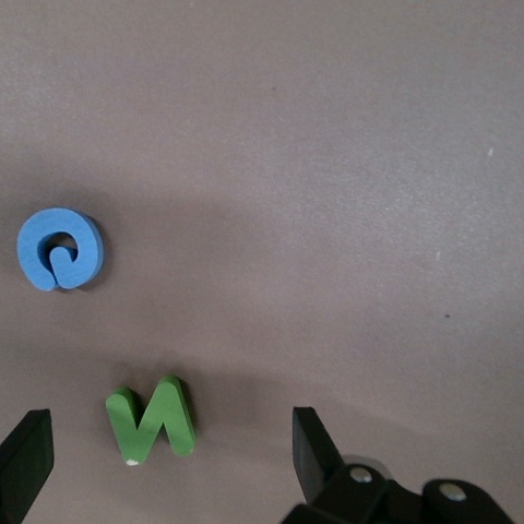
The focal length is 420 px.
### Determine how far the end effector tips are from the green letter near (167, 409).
4 millimeters.

